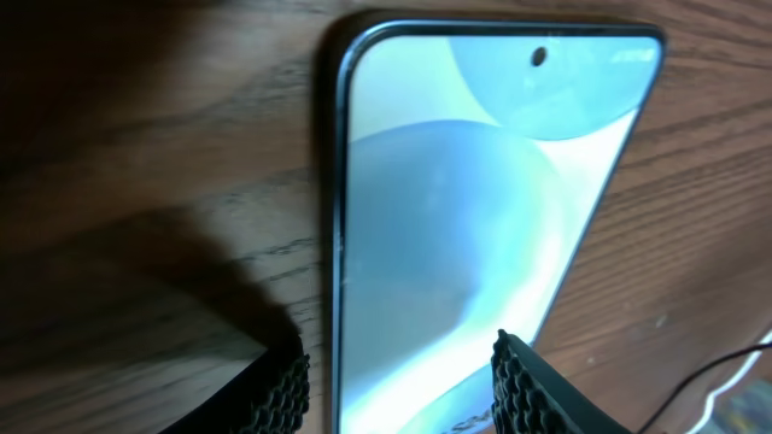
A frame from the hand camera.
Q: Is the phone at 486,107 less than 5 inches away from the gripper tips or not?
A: yes
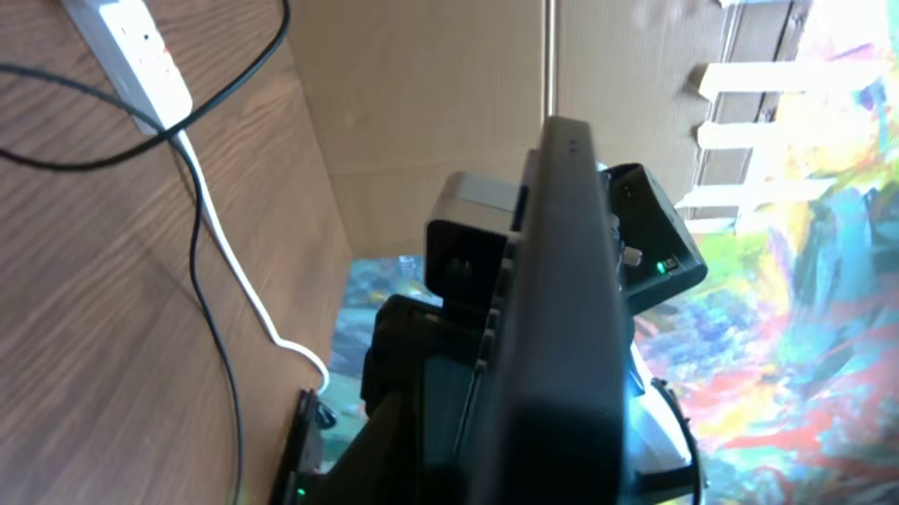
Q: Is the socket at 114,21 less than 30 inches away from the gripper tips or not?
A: yes
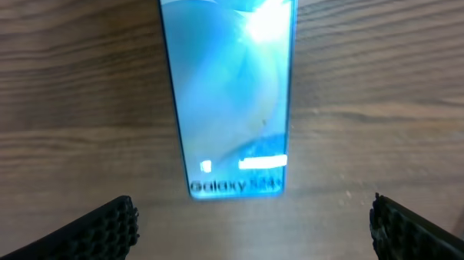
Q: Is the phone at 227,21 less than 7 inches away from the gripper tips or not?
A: yes
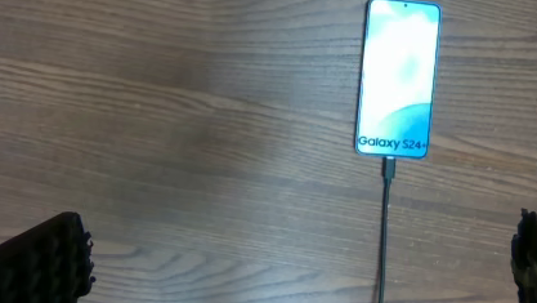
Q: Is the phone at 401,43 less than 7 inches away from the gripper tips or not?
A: no
